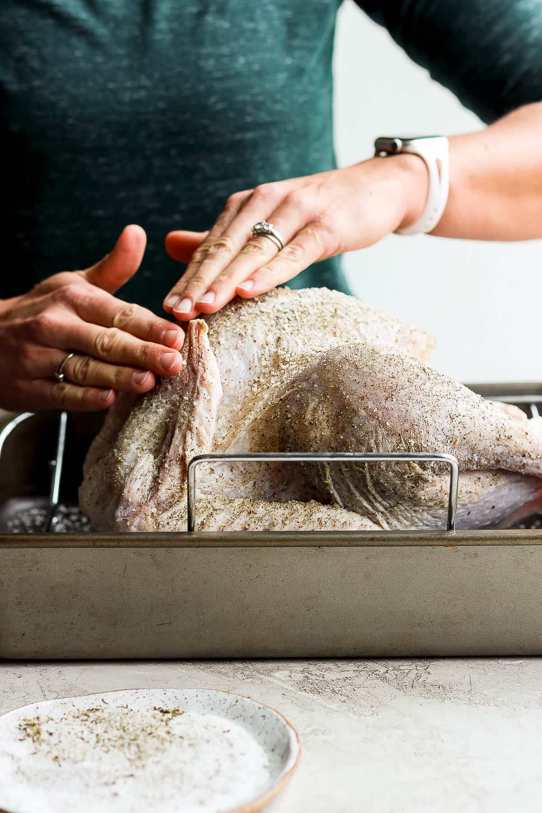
camera proximity point <411, 198> vs point <234, 656>: point <234, 656>
camera range to the watch near <434, 168>: 917 mm
point <280, 620> camera depth: 641 mm
range point <396, 583> to the watch near <434, 168>: 394 mm
depth at point <396, 583>: 632 mm
point <280, 620> → point <234, 656> length: 32 mm
